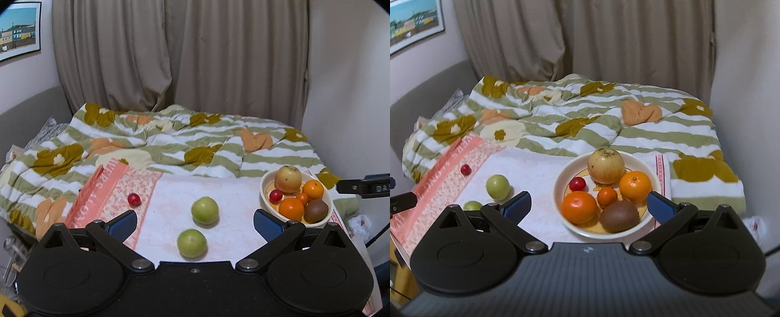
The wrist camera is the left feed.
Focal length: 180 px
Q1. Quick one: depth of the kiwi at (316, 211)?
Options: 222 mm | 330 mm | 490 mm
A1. 330 mm

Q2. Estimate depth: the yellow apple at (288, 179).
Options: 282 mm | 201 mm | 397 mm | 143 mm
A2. 397 mm

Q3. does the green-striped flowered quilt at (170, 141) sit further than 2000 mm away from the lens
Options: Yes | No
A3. No

